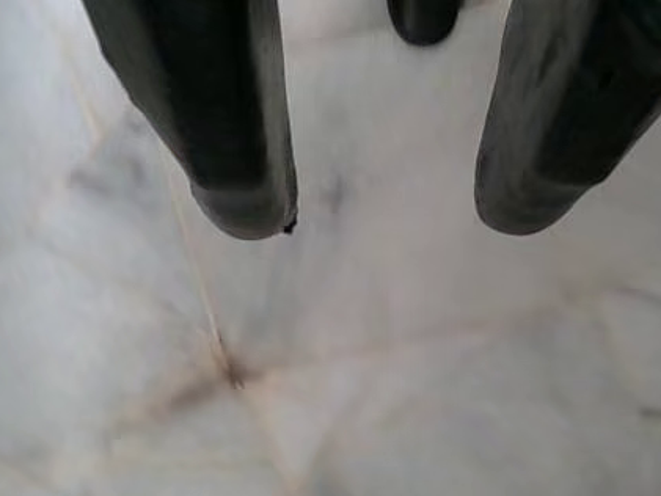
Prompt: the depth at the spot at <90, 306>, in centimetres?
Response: around 64 centimetres

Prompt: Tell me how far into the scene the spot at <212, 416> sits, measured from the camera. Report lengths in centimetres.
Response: around 65 centimetres

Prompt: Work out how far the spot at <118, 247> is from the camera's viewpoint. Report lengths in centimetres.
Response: around 64 centimetres

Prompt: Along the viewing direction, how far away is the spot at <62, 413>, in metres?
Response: around 0.65 metres

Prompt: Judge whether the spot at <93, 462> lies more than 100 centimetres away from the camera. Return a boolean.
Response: false

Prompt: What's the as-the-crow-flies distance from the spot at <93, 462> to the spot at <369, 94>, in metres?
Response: around 0.47 metres

